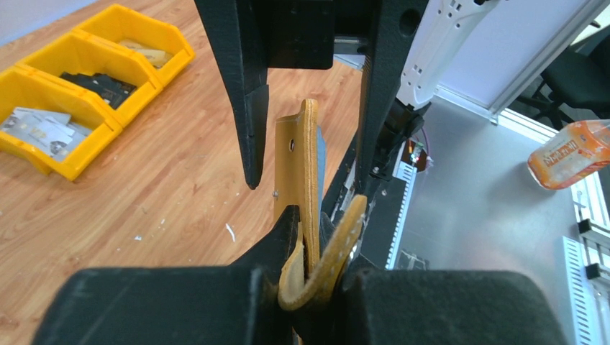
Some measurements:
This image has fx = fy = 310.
Which is the closer of the two, the surface at x=449, y=31 or the surface at x=170, y=80?
the surface at x=449, y=31
farther from camera: the surface at x=208, y=70 or the surface at x=218, y=229?
the surface at x=208, y=70
What's the distance to the surface at x=429, y=173 from the camera position (millimeters)?
roughly 668 millimeters
How much distance separates the camera from the surface at x=439, y=261 (millimeters)?
roughly 551 millimeters
What's the range from the camera to the surface at x=219, y=228 (millimeters)?
roughly 500 millimeters
